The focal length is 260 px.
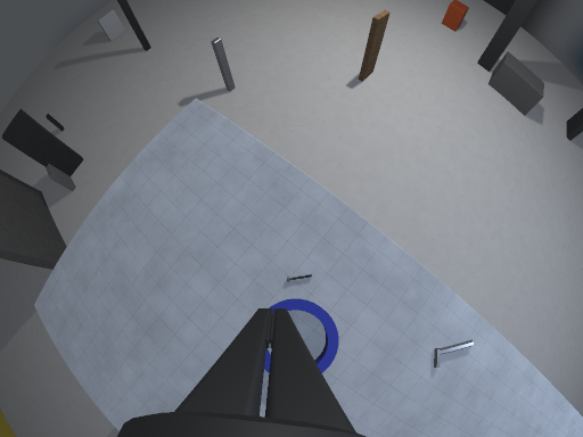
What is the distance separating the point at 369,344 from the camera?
0.298 metres

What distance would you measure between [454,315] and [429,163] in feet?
4.184

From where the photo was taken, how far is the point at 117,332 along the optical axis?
0.305 meters

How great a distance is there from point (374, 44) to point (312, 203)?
54.58 inches

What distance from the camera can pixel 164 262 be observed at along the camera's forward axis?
334 millimetres

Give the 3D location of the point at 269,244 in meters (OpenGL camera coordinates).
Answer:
(-0.029, -0.033, -0.337)

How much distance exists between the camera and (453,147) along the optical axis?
137.7 cm

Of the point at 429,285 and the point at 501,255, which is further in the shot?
the point at 501,255

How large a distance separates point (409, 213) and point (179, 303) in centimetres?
122.9

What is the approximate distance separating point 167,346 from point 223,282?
0.408 feet

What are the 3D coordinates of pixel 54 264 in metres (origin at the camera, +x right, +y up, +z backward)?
(-1.337, -0.260, -1.037)

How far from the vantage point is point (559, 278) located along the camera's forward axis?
1110 millimetres

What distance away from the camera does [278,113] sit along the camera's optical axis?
1.458 meters

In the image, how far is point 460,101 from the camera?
4.861ft

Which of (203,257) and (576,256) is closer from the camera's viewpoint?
(203,257)

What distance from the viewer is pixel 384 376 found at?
28.4 centimetres
